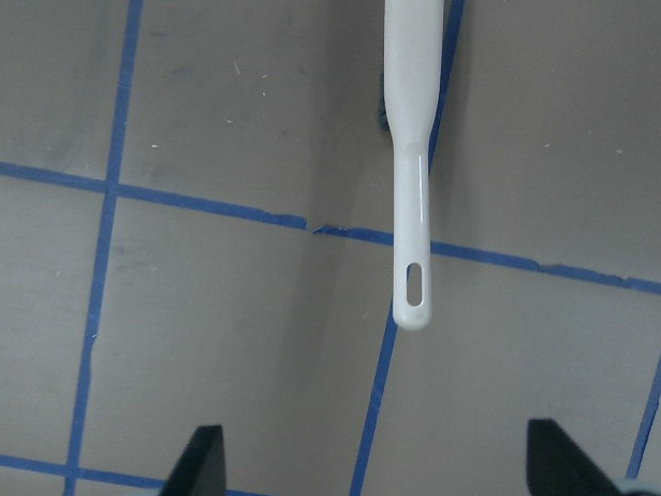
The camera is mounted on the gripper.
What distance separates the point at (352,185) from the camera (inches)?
That's 15.4 in.
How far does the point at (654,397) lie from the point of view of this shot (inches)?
It's 16.6 in away.
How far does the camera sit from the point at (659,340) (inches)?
16.4 in.
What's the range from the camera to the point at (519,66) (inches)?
It's about 15.1 in away.
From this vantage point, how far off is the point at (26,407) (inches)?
The camera is 16.0 in from the point at (26,407).
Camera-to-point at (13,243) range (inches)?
Its depth is about 15.3 in.
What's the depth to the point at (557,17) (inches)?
14.9 in.
